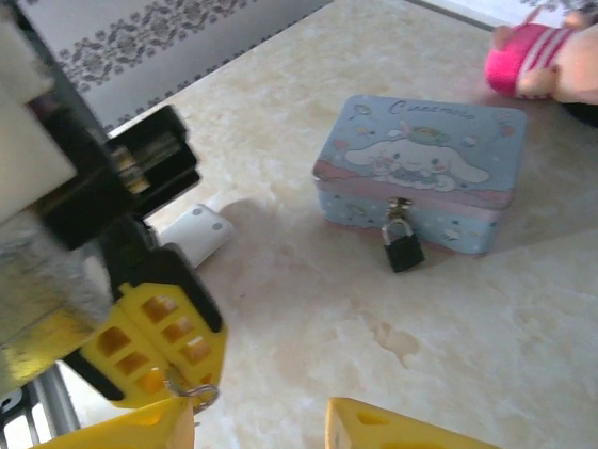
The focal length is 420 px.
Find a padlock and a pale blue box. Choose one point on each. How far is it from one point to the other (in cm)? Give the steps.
Padlock: at (404, 247), depth ≈ 39.4 cm
Pale blue box: at (422, 165), depth ≈ 37.9 cm
Gap in the image plane ≈ 7.6 cm
Depth gap = 39.4 − 37.9 = 1.5 cm
Straight-line distance = √(gap in the image plane² + depth gap²) = √(7.6² + 1.5²) = 7.7 cm
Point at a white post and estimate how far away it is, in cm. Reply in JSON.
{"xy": [195, 233], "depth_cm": 45.6}
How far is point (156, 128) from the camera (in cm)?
13.1
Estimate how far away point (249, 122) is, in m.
0.59
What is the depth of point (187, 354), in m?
0.15
